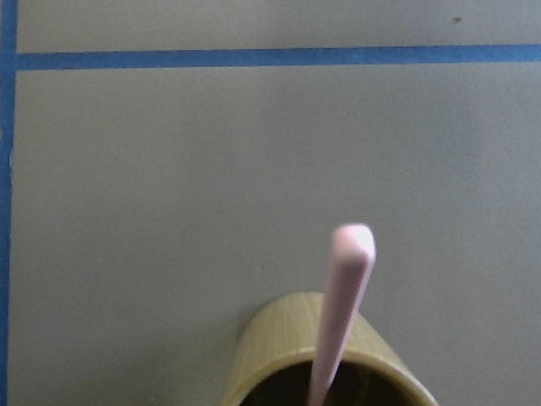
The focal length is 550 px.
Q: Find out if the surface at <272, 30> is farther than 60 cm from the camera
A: No
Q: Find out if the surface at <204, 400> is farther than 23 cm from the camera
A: Yes
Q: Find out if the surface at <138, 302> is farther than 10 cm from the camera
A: Yes
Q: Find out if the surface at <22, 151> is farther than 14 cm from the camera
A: Yes
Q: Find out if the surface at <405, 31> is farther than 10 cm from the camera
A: Yes
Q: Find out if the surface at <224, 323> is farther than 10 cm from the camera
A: Yes
